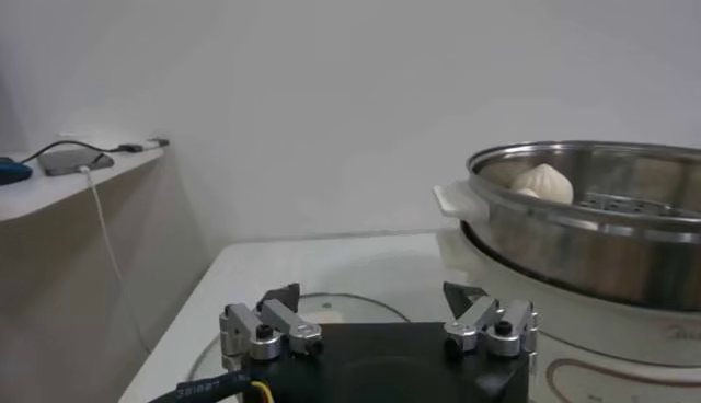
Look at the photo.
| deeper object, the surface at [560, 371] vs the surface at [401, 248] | The surface at [401, 248]. |
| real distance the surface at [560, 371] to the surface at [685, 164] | 30.7 centimetres. |
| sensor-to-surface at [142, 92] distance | 66.9 centimetres. |
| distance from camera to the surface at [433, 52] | 64.5 centimetres. |
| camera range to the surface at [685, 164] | 42.7 centimetres. |
